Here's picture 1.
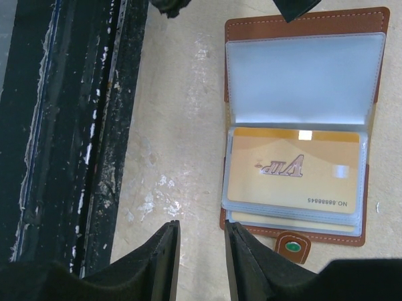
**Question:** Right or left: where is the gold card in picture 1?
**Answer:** Right.

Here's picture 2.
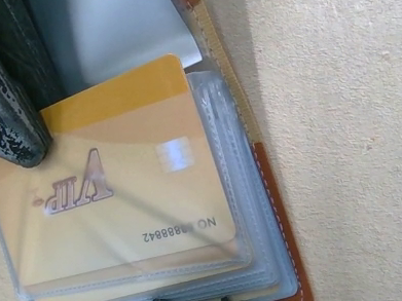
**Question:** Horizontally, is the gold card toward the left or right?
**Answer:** Left.

